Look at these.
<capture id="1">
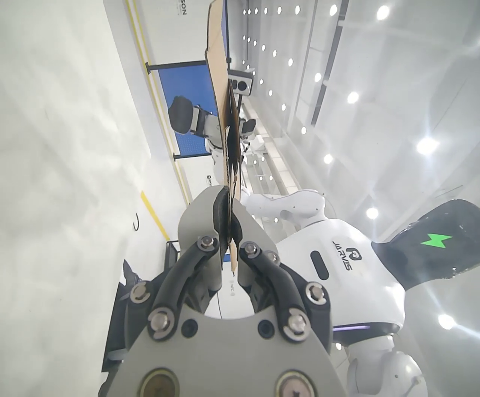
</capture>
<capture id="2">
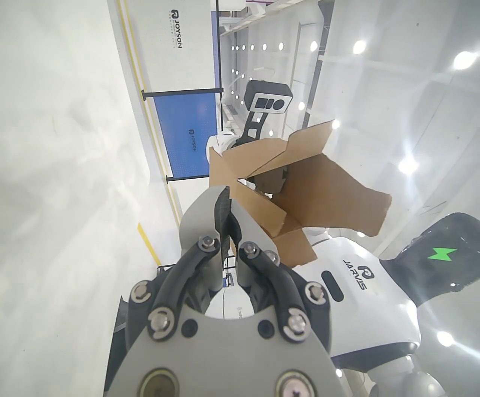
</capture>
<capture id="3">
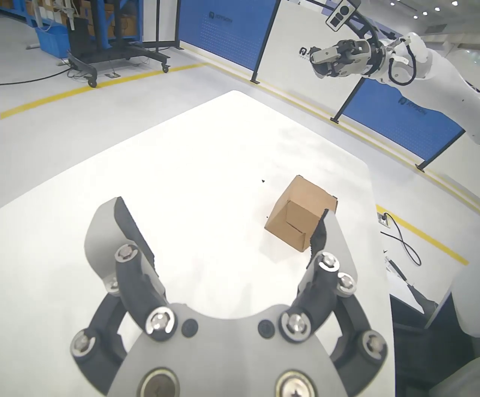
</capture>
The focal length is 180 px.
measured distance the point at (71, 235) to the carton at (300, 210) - 31.2 cm
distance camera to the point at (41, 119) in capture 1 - 21.4 cm
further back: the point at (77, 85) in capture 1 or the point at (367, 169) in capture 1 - the point at (367, 169) in capture 1
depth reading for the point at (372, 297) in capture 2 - 34.3 cm
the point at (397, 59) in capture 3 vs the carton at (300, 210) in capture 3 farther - the point at (397, 59) in capture 3
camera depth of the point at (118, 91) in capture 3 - 162.3 cm
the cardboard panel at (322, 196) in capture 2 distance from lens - 16.5 cm
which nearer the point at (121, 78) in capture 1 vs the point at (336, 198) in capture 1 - the point at (121, 78) in capture 1
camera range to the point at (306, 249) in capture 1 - 45.2 cm
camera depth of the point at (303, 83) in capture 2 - 491.4 cm
